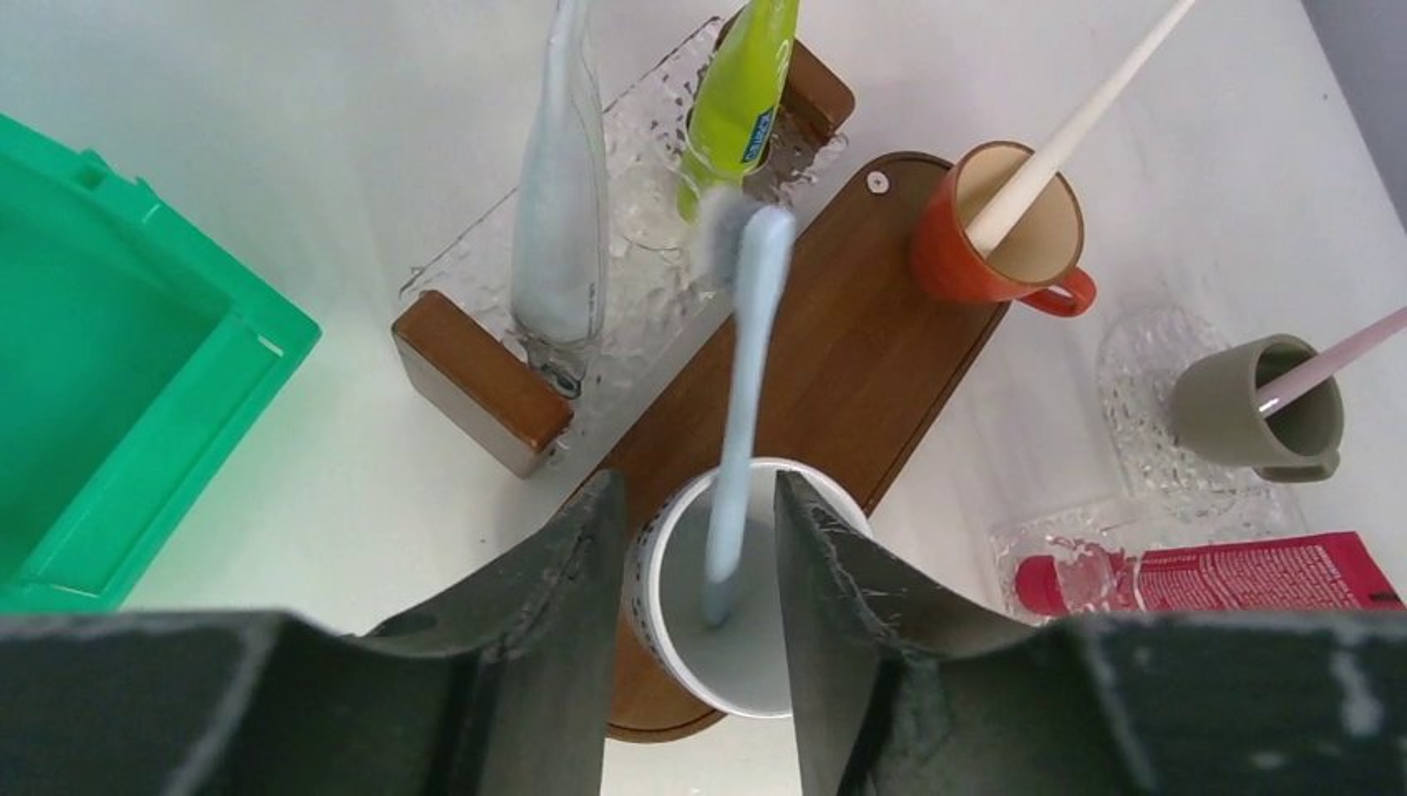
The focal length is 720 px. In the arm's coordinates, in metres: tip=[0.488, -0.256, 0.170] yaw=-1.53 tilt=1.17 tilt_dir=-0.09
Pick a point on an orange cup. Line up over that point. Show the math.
Orange cup: at (1027, 272)
Spot straight below the gripper: (651, 508)
Error right in the picture ≈ 0.172 m
Error up in the picture ≈ 0.110 m
Picture right, in the arm's axes = (cos(yaw), sin(yaw)) = (cos(-1.53), sin(-1.53)) = (0.041, -0.999)
Picture up, in the arm's axes = (-sin(yaw), cos(yaw)) = (0.999, 0.041)
Move = error right × picture right + error up × picture up = 0.172 × (0.041, -0.999) + 0.110 × (0.999, 0.041) = (0.117, -0.167) m
Target = tip + move = (0.488, -0.256) + (0.117, -0.167) = (0.605, -0.423) m
Length of the move = √(0.117² + (-0.167)²) = 0.204 m
Lined up already (within 0.02 m)? 0.204 ≥ 0.02, so no
